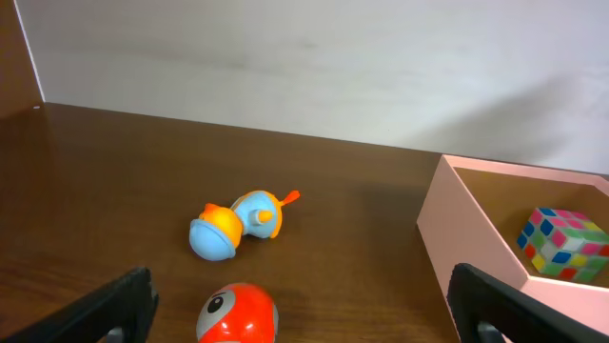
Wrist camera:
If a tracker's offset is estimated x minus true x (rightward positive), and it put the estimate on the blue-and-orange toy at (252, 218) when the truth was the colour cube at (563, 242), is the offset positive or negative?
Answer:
negative
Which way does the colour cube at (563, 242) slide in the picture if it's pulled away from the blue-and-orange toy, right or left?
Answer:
right
